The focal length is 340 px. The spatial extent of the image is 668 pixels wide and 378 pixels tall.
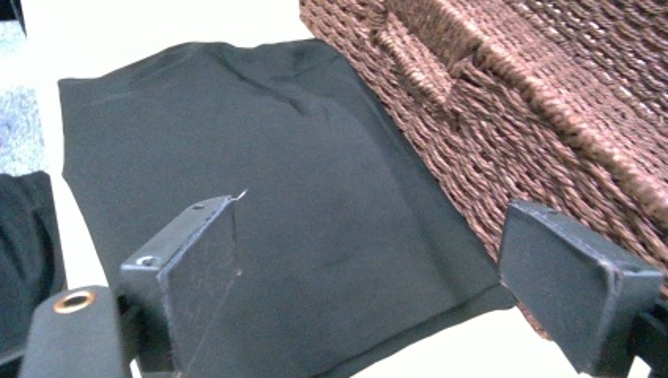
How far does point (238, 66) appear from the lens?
0.931ft

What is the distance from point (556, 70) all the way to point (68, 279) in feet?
1.544

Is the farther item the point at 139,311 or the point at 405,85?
the point at 405,85

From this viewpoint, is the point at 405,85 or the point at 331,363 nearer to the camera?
the point at 331,363

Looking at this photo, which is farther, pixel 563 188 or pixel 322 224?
pixel 322 224

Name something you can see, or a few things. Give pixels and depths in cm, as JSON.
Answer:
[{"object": "cloth", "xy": [260, 189], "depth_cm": 21.1}, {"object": "basket", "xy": [538, 103], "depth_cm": 15.8}]

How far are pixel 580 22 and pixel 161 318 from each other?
46.3 centimetres

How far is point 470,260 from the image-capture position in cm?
20.7

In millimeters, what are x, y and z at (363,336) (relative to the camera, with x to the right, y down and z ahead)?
(16, 79, 182)

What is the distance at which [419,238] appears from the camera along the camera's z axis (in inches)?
8.20

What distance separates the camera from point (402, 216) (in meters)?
0.212

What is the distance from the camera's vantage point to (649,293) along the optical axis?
0.201ft

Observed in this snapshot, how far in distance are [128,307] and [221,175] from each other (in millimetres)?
158

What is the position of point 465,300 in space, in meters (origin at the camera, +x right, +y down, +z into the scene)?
(0.075, 0.064, 0.195)

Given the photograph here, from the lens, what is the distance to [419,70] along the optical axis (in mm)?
226

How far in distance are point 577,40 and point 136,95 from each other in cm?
43.8

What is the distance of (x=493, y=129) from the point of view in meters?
0.188

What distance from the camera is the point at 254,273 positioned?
189 millimetres
